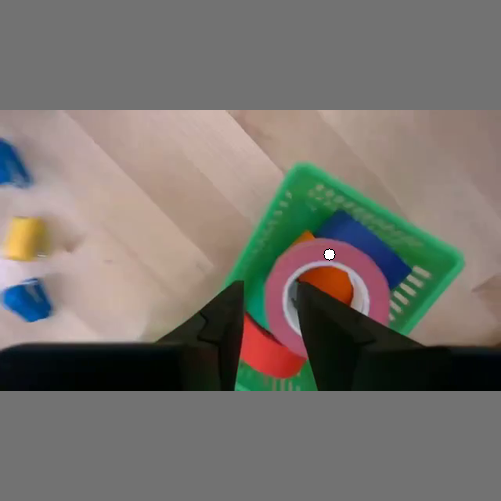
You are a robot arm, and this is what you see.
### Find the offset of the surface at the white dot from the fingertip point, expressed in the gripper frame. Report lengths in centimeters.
right 2.9 cm; up 1.0 cm; forward 2.2 cm

